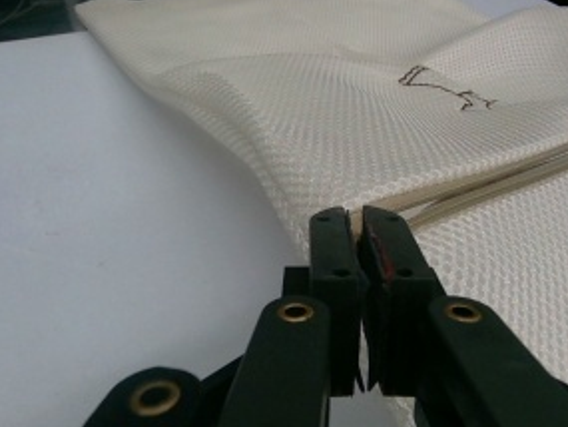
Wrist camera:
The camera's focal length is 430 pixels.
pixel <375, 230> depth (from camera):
9.7 centimetres
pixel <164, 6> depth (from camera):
39.5 centimetres
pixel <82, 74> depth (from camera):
31.5 centimetres
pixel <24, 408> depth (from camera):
16.9 centimetres
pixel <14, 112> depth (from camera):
28.1 centimetres
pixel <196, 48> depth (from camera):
35.0 centimetres
